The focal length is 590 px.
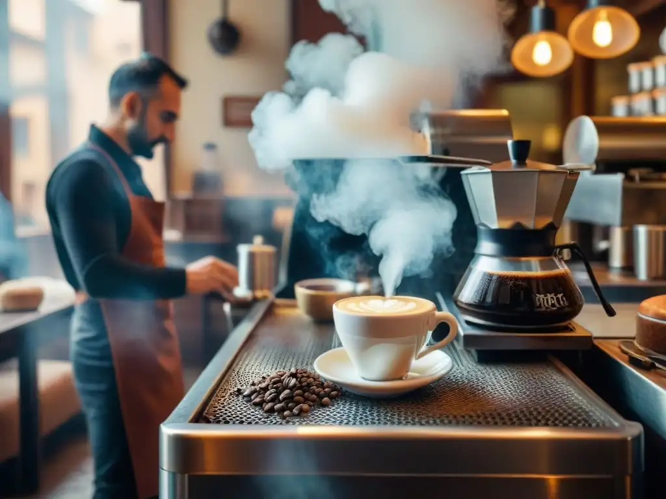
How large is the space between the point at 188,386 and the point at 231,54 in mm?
2324

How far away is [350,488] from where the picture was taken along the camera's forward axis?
2.32 feet

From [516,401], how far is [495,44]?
1110 millimetres

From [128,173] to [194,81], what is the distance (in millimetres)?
2605

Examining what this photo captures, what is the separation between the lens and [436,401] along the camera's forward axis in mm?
799

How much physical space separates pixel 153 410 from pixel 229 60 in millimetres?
3090

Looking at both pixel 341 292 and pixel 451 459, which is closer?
pixel 451 459

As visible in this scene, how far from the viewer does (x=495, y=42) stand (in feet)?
5.21

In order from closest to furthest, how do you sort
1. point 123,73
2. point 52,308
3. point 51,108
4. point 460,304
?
point 460,304, point 123,73, point 52,308, point 51,108

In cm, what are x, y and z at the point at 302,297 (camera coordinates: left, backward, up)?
(7, -130, -10)

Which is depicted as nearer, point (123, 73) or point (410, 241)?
point (410, 241)

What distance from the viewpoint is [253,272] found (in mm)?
1712

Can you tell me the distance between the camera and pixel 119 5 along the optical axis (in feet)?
13.8

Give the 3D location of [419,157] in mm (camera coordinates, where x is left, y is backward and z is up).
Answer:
(-138, -948, 147)

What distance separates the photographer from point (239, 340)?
1.11 meters

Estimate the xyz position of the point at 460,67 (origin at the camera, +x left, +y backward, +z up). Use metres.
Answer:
(-0.35, -1.62, 0.50)

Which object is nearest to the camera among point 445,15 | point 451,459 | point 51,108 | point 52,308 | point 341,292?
point 451,459

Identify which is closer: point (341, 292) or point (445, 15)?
point (341, 292)

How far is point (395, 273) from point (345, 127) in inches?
14.6

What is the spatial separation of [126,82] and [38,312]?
98 cm

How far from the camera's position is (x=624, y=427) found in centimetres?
69

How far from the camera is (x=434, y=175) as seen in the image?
1.27 m

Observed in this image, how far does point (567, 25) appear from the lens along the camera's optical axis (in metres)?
4.30
